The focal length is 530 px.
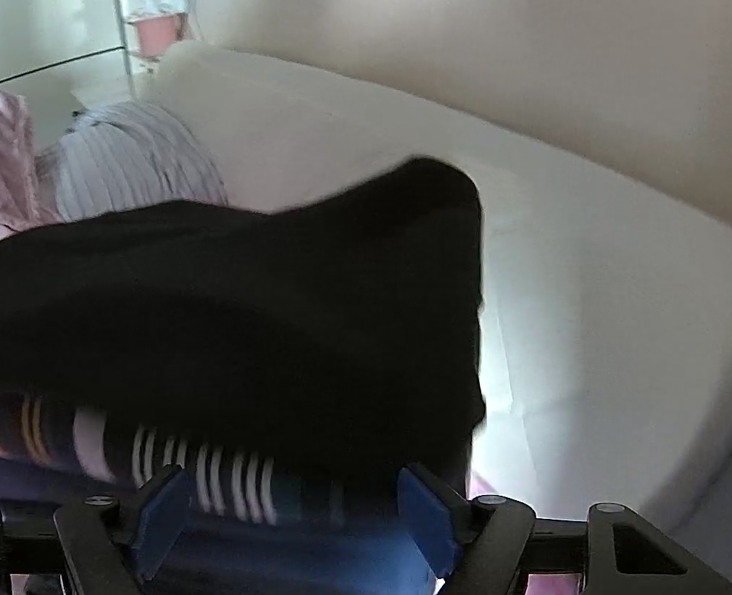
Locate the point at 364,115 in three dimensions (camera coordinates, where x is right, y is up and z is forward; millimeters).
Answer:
(4, 247, 703)

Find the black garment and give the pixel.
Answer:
(217, 314)

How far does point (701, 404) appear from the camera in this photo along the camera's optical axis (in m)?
0.317

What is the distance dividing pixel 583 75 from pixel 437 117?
196mm

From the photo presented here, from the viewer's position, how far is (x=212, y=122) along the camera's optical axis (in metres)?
0.960

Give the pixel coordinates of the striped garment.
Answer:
(116, 445)

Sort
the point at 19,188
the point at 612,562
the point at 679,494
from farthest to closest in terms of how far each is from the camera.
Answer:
1. the point at 19,188
2. the point at 679,494
3. the point at 612,562

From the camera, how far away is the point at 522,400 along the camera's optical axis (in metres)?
0.437

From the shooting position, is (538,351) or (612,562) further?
(538,351)

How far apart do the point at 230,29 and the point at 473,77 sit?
2.573 ft

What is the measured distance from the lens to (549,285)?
1.437 feet

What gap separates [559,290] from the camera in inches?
16.92

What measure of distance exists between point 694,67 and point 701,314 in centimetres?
30.7

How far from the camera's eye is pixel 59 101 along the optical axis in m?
1.733

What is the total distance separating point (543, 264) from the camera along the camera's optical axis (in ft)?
1.472

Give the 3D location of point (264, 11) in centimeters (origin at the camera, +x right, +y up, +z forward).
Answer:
(-20.2, 64.4, 106.5)

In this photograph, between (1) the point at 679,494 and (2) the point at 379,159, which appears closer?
(1) the point at 679,494

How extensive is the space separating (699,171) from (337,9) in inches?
26.68

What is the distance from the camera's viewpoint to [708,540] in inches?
11.48
